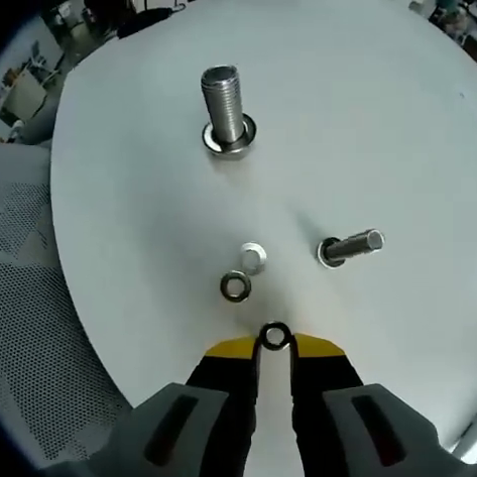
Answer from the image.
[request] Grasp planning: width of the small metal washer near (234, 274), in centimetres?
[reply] Around 1.9 cm
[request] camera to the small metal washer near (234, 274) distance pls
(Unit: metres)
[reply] Around 0.131 m
